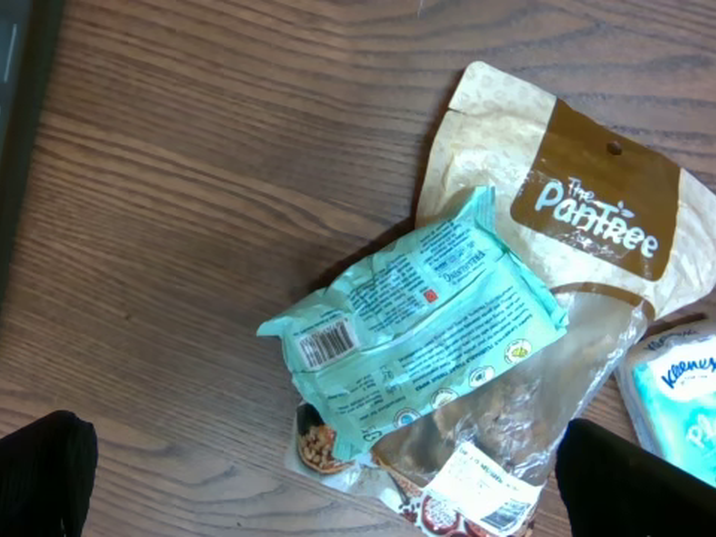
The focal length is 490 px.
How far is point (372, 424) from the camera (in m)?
0.22
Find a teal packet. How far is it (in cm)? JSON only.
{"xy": [436, 312], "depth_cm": 21.5}
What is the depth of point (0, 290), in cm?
28.3
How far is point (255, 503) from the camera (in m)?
0.29
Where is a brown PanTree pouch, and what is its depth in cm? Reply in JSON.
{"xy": [612, 223], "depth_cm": 20.6}
